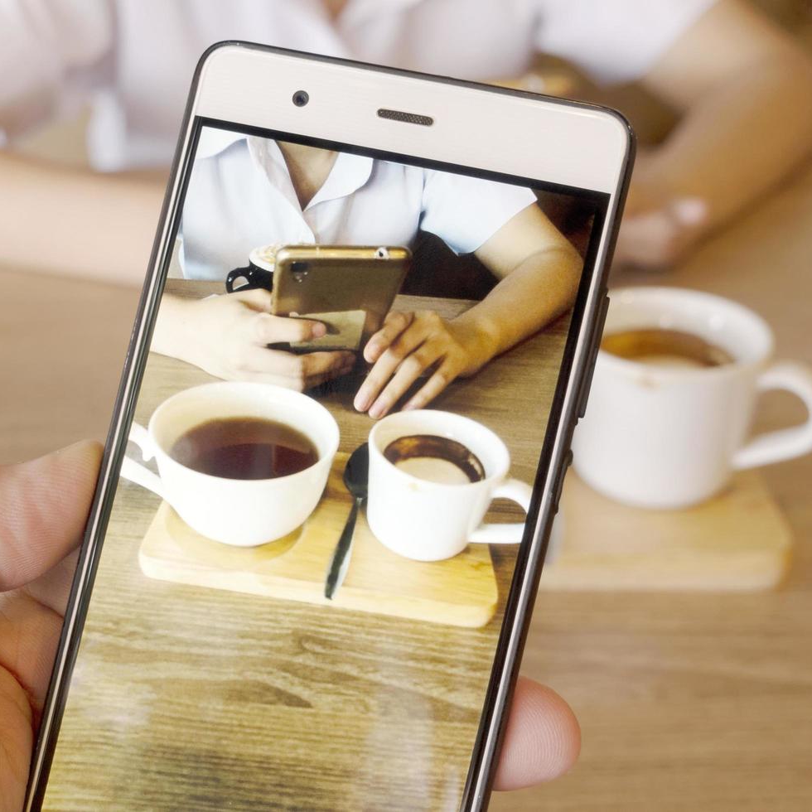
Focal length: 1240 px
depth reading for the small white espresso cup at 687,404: 0.474 meters.
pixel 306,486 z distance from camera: 0.394 meters.
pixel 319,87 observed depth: 0.403 meters.
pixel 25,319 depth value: 0.627 meters.
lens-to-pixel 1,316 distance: 0.627 meters.
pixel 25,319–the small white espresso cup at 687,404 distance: 0.325 meters.
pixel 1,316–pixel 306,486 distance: 0.285 meters.
